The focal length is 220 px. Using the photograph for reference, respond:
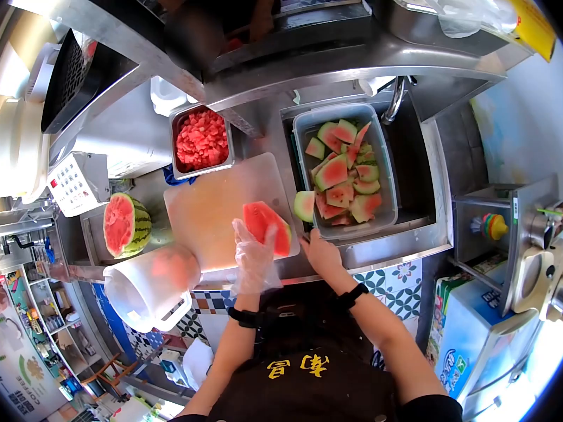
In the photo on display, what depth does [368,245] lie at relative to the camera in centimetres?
55.8

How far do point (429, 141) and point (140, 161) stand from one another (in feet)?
2.693

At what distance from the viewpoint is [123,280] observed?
46.4 cm

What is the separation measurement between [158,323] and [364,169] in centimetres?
73.7

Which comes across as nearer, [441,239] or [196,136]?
[196,136]

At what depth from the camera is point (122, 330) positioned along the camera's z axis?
2087 millimetres

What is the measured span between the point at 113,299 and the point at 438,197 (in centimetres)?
97.0

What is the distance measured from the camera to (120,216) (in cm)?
52.6

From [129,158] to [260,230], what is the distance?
38.2 centimetres

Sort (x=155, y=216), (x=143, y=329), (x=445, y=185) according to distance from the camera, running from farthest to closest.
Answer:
(x=155, y=216)
(x=445, y=185)
(x=143, y=329)

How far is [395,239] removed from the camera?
540mm

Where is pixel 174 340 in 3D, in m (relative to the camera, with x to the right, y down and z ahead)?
(-1.128, 1.414, 1.812)

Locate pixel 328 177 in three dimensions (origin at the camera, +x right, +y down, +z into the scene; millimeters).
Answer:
(145, -103, 650)

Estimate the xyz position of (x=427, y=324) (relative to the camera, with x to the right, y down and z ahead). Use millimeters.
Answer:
(1150, 889, 1224)

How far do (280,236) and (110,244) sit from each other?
57.2 centimetres

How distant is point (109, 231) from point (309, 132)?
76.9cm

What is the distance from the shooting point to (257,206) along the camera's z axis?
0.525 m

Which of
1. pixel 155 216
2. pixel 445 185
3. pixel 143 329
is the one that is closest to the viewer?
pixel 143 329

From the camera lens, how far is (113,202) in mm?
547

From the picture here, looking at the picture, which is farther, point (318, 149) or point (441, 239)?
point (318, 149)

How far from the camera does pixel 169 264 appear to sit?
544mm

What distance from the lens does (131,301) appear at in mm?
469

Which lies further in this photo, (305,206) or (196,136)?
(305,206)
